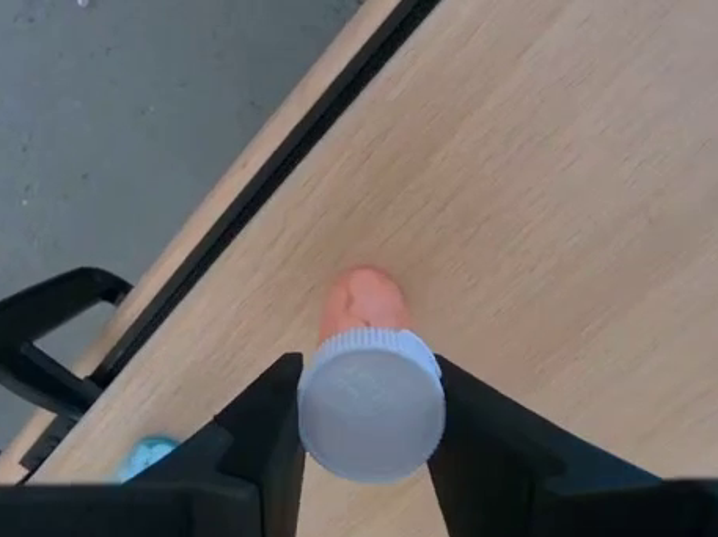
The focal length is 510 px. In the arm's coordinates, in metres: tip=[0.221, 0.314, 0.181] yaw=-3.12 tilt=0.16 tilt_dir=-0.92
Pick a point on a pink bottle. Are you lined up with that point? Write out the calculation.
Pink bottle: at (368, 394)
Going straight down, the gripper lands at: (373, 376)
Gap right in the image ≈ -0.001 m
Gap up in the image ≈ 0.007 m, after correcting for the viewing angle (in raw pixels, the point is below the landing spot)
Image right, in the arm's axes = (cos(yaw), sin(yaw)) = (cos(-3.12), sin(-3.12)) = (-1.000, -0.022)
Image up, in the arm's axes = (-sin(yaw), cos(yaw)) = (0.022, -1.000)
Move = gap right × image right + gap up × image up = -0.001 × (-1.000, -0.022) + 0.007 × (0.022, -1.000) = (0.001, -0.007) m
New position = tip + move = (0.221, 0.314) + (0.001, -0.007) = (0.222, 0.307) m
Distance to move = √(0.001² + (-0.007)²) = 0.007 m
Lined up (within 0.02 m)? 0.007 < 0.02, so yes
